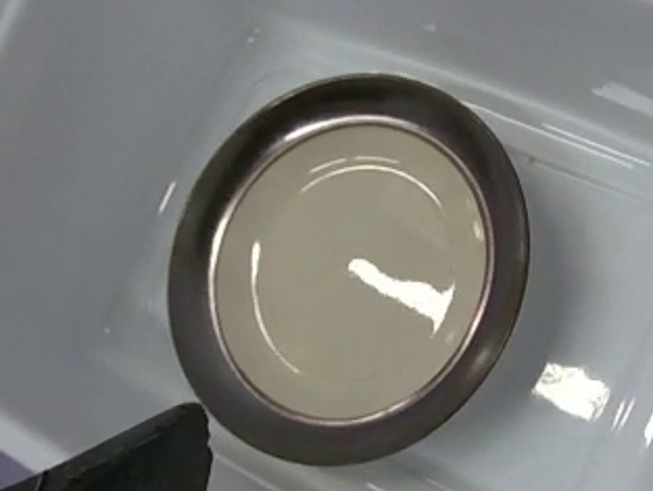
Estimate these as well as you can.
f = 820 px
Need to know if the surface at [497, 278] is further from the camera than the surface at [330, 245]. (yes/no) no
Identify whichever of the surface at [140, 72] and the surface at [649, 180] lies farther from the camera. the surface at [140, 72]
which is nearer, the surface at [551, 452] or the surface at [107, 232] the surface at [551, 452]
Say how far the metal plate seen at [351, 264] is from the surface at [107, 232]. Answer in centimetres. 16.3 cm
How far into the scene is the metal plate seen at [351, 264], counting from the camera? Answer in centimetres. 49.2 cm
